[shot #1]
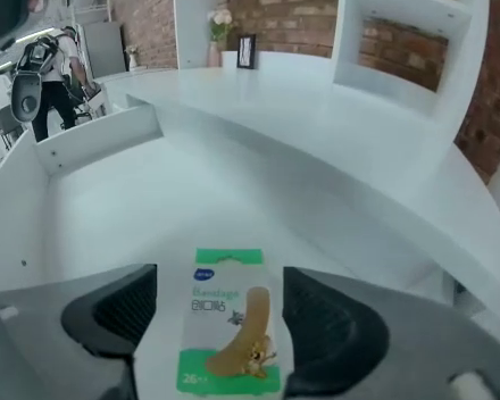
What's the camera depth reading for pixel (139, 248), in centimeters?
Approximately 17.0cm.
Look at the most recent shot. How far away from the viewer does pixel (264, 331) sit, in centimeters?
Depth: 13.4cm.
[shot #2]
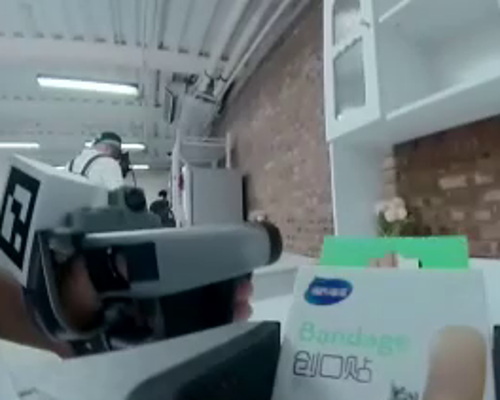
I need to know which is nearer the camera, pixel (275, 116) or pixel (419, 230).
The nearer one is pixel (419, 230).
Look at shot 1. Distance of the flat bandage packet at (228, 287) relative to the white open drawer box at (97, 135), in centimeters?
approx 39.6cm
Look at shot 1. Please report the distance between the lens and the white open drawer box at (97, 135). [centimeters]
The camera is 26.7cm from the white open drawer box at (97, 135).
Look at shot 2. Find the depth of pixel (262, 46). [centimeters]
Roughly 281.0cm from the viewpoint.
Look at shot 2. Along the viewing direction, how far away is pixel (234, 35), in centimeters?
Maybe 267.8cm.
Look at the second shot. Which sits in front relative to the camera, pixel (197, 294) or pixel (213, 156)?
Closer: pixel (197, 294)
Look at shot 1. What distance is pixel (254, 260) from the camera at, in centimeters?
It's about 18.4cm away.
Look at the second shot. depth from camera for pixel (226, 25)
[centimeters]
I'd estimate 241.7cm.
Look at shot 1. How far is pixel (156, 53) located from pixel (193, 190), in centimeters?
Approximately 196.2cm.
